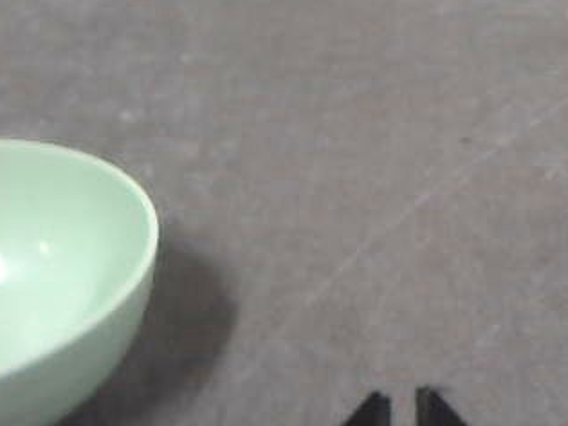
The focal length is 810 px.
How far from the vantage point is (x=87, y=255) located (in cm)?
32.1

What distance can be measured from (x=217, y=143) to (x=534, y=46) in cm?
26.7

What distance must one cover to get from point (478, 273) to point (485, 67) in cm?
23.6

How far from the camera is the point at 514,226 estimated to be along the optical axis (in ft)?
1.239

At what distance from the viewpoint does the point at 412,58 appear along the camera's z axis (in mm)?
551

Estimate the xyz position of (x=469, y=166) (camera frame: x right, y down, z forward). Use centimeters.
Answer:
(9.8, -2.5, 42.5)

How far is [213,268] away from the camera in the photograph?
1.161 ft

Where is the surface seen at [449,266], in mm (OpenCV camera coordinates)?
(72, 23, 352)

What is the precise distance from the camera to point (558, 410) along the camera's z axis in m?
0.280

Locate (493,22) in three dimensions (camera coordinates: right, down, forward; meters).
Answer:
(0.160, -0.147, 0.615)

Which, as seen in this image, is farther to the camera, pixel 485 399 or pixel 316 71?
pixel 316 71

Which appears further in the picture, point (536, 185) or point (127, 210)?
point (536, 185)

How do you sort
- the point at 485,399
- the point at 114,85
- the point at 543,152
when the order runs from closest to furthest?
1. the point at 485,399
2. the point at 543,152
3. the point at 114,85

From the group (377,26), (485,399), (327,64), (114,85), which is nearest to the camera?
(485,399)

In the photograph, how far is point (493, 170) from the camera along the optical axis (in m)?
0.423

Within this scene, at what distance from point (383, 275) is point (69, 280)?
0.125m

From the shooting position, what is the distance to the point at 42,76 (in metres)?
0.513

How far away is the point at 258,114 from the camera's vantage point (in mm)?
475

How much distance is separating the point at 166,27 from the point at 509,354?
1.225 feet

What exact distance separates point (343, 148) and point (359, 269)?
0.358 ft

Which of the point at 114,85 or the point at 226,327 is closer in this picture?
the point at 226,327

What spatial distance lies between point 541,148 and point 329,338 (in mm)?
199

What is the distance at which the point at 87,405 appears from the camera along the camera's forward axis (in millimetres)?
291
